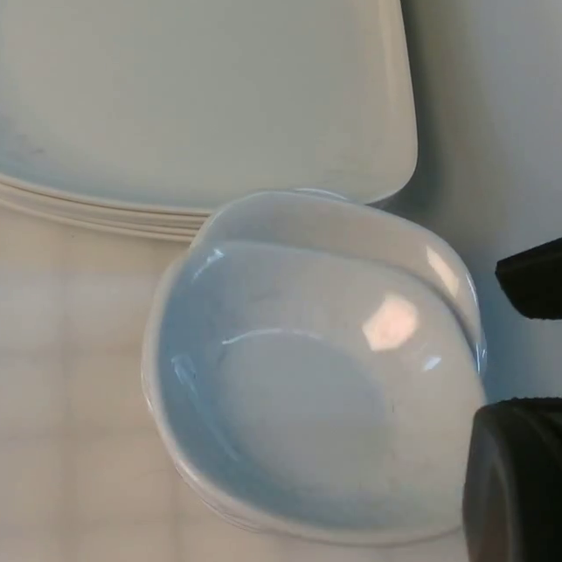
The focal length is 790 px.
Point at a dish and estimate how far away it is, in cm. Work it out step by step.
Location: (311, 381)
Endpoints: (285, 533), (334, 255)
Apparent span = sqrt((334 - 285)^2 + (533 - 255)^2) = 282 px
Actual span: about 11.6 cm
Distance = focal length * actual span / apparent span = 790 * 11.6 / 282 = 32.5 cm
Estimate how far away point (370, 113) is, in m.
0.415
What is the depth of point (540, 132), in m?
0.358
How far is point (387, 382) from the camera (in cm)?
31.9
